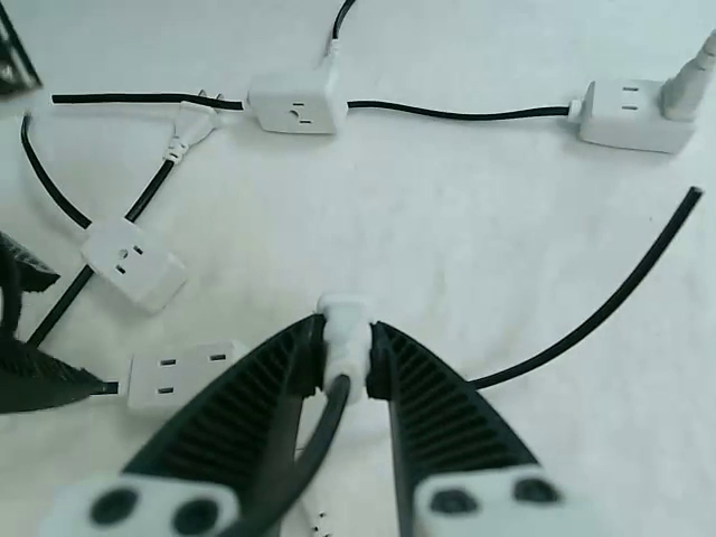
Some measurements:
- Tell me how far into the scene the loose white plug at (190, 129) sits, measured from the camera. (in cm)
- Approx. 29.7 cm
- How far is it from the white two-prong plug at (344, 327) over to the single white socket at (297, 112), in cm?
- Approx. 17.4 cm
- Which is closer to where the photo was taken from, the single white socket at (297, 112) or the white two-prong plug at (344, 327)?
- The white two-prong plug
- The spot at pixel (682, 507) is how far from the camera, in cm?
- Approx. 18.3 cm
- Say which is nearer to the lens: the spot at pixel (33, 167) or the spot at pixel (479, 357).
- The spot at pixel (479, 357)
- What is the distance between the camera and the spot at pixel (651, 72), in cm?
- Approx. 27.0 cm
